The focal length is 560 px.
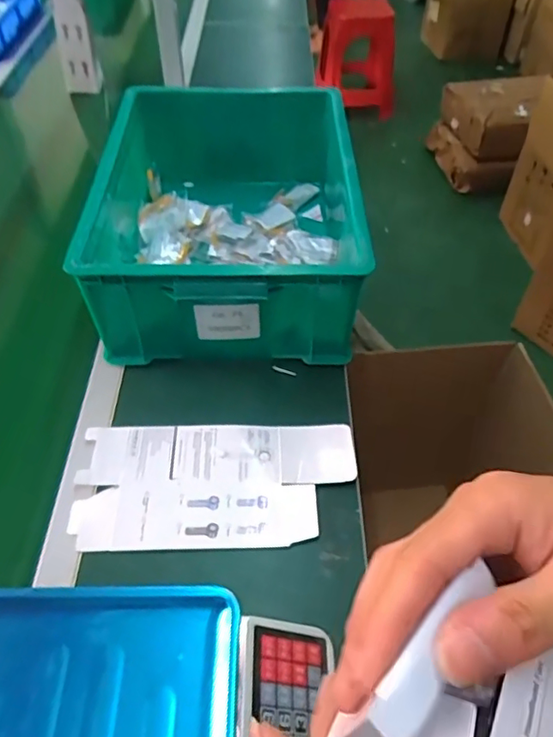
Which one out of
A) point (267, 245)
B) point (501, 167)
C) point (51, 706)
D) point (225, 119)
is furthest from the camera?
point (501, 167)

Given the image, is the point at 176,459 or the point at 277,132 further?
the point at 277,132

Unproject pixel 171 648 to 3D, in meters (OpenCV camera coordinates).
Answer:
(-0.082, 0.218, 0.435)

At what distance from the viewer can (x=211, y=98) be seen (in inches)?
38.69

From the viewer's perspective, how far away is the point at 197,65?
1.80 meters

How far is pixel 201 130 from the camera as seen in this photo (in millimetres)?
1020

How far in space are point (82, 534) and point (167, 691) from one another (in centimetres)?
23.0

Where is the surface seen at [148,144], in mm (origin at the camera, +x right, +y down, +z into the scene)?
(-231, -403, 1006)

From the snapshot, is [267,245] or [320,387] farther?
[267,245]

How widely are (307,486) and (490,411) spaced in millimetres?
807

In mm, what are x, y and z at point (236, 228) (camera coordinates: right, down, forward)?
(-64, -227, 902)

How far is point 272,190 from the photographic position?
1074 mm

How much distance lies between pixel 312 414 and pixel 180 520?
26.9cm

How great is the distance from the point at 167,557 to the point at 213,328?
11.25 inches

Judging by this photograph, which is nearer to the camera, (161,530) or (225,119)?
(161,530)

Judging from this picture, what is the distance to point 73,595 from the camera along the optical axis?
17.72 inches

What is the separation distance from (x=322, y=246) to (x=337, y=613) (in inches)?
21.06

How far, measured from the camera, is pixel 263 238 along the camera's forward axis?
35.11 inches

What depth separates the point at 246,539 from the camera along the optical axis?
1.971 ft

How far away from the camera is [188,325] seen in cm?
72.2

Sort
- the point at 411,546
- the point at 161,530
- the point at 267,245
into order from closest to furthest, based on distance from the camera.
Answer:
the point at 411,546 < the point at 161,530 < the point at 267,245

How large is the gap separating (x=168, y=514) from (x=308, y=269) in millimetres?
314

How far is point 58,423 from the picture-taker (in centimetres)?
170.3
